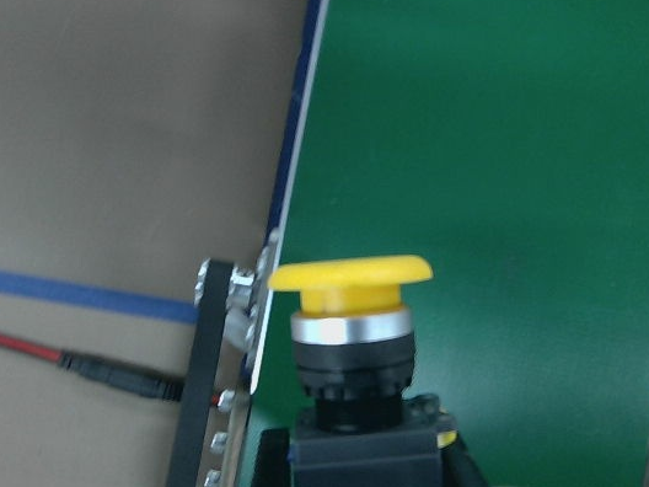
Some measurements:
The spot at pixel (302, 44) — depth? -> 26.7 cm.
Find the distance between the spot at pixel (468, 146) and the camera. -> 20.4 cm.
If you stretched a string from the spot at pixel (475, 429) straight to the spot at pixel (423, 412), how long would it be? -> 8.1 cm.
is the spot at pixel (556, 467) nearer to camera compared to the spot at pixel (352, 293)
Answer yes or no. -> No.
